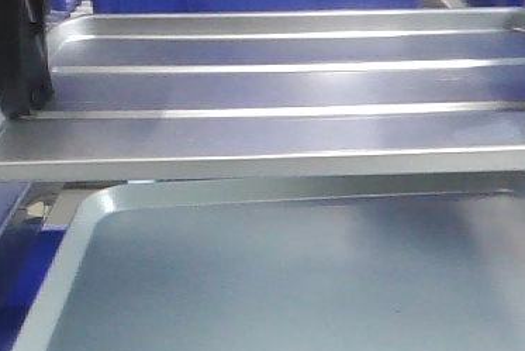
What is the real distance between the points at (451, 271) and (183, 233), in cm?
18.6
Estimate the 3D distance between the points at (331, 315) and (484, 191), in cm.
19.6
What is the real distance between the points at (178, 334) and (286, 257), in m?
0.101
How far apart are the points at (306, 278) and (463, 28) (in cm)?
17.5
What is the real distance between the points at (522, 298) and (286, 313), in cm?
14.1
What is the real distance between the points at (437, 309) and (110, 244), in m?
0.227
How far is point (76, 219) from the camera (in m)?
0.485
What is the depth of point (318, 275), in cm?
43.8
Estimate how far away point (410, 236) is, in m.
0.477
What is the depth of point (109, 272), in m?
0.449
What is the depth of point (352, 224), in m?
0.492
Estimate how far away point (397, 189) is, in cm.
52.6
